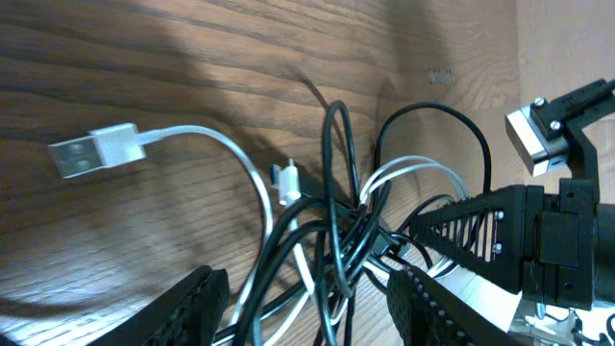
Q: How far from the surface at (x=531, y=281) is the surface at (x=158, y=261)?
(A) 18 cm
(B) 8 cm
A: A
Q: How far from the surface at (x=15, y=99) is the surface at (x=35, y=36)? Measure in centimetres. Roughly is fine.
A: 2 cm
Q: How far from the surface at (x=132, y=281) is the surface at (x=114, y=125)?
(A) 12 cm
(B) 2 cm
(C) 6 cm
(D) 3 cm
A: C
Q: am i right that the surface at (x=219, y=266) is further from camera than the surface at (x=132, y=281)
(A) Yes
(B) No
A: A
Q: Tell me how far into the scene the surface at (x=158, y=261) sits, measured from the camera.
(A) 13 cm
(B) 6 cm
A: A
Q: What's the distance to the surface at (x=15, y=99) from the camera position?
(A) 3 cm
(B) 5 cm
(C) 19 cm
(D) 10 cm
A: D
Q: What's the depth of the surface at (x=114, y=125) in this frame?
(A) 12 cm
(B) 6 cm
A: A
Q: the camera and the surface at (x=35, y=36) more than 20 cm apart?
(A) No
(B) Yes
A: A
